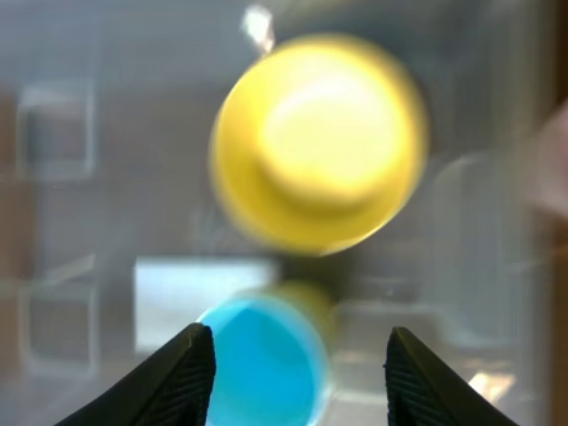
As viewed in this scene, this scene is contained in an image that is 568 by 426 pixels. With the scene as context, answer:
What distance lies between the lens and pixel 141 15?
335mm

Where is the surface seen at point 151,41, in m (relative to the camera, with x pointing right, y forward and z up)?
(-0.107, 0.333, 0.140)

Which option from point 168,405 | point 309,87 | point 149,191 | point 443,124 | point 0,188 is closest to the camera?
point 168,405

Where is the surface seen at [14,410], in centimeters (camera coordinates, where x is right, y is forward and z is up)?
(-24.2, 37.4, -17.8)

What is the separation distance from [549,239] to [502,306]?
5.4 centimetres

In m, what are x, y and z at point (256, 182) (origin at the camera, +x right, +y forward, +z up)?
(-0.018, 0.267, 0.020)

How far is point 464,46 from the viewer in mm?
277

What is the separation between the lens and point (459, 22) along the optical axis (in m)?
0.277

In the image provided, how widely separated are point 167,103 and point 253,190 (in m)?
0.124

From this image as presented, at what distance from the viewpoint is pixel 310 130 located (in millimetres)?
271

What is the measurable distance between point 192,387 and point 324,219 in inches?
7.78

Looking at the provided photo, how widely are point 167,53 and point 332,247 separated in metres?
0.212

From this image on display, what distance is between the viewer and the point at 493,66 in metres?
0.272

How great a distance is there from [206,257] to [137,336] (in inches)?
3.63

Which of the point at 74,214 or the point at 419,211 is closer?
the point at 419,211

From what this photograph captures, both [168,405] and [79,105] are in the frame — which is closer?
[168,405]

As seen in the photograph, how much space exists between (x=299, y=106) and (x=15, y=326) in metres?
0.320

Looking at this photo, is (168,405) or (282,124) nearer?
(168,405)

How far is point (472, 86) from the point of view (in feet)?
0.906

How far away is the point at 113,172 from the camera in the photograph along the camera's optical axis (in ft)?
1.128

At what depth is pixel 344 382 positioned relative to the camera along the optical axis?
0.301 meters

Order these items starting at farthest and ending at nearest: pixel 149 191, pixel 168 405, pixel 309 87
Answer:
1. pixel 149 191
2. pixel 309 87
3. pixel 168 405

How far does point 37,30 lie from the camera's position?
359mm
